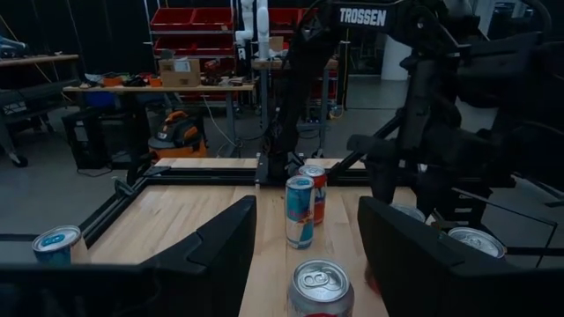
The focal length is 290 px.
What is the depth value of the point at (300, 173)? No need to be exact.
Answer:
The point at (300, 173) sits about 23 inches away.
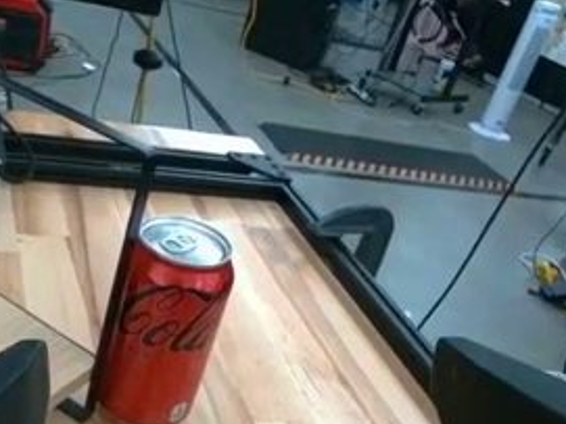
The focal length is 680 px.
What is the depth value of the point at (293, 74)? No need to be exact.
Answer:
The point at (293, 74) sits about 184 inches away.
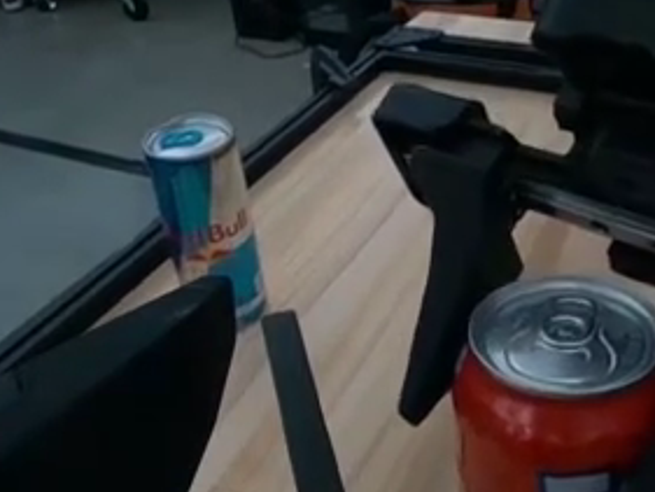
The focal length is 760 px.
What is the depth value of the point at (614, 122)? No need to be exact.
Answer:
The point at (614, 122) sits about 8 inches away.
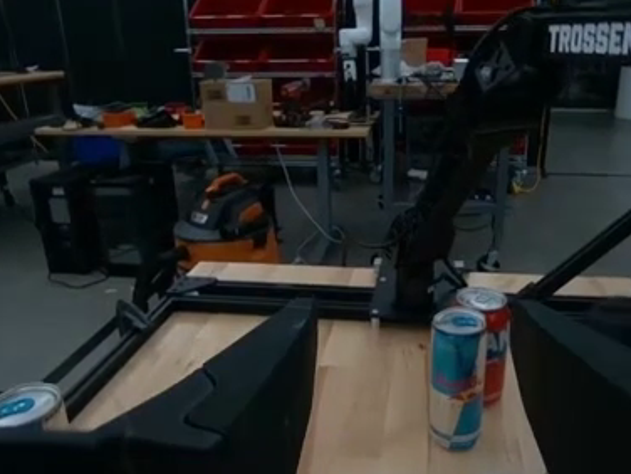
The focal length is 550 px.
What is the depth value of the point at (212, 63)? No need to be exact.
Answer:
The point at (212, 63) sits about 142 inches away.
